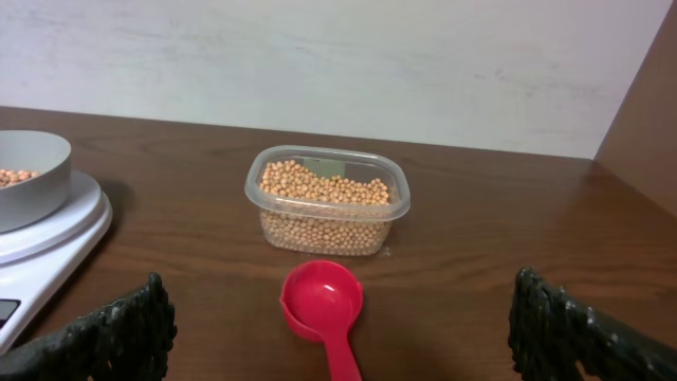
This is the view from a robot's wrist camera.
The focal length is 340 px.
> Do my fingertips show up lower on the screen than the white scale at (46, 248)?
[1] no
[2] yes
[2] yes
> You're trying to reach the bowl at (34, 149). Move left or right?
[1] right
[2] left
[2] left
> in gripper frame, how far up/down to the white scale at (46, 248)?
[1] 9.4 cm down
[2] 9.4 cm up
[1] 9.4 cm down
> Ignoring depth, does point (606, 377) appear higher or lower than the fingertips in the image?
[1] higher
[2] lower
[2] lower
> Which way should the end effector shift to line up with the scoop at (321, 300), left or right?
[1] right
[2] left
[2] left
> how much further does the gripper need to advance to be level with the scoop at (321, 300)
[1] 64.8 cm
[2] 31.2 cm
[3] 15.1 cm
[3] 15.1 cm
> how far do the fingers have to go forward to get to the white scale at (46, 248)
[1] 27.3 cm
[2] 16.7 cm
[2] 16.7 cm
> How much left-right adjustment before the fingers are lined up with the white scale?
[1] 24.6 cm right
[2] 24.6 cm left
[2] 24.6 cm left
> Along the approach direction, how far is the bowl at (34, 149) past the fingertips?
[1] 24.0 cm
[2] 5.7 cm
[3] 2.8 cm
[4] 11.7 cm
[1] 24.0 cm
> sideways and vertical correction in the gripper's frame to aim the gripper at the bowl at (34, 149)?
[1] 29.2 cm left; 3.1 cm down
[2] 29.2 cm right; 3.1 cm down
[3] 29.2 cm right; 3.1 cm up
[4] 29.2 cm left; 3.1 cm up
[1] 29.2 cm left; 3.1 cm down
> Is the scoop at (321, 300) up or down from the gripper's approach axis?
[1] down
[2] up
[1] down
